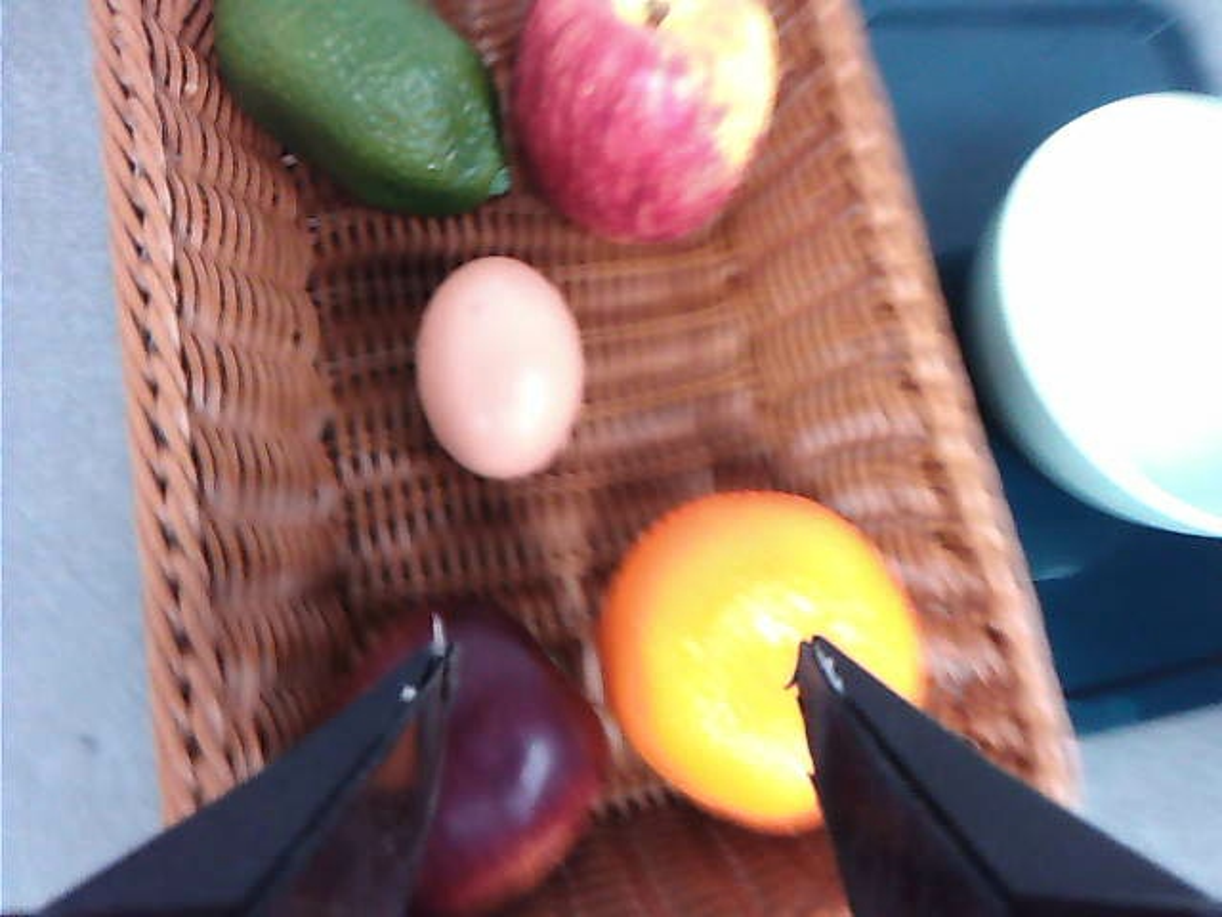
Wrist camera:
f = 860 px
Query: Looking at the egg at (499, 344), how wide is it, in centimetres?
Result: It's about 4.3 cm across.
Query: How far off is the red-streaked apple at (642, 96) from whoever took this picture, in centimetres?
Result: 21.2 cm from the camera.
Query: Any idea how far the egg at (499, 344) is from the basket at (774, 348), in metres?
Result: Roughly 0.090 m in a straight line.
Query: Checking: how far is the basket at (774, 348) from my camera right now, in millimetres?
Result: About 267 mm from the camera.
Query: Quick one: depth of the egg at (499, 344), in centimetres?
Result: Roughly 22.0 cm from the viewpoint.
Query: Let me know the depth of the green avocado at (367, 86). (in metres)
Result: About 0.218 m.
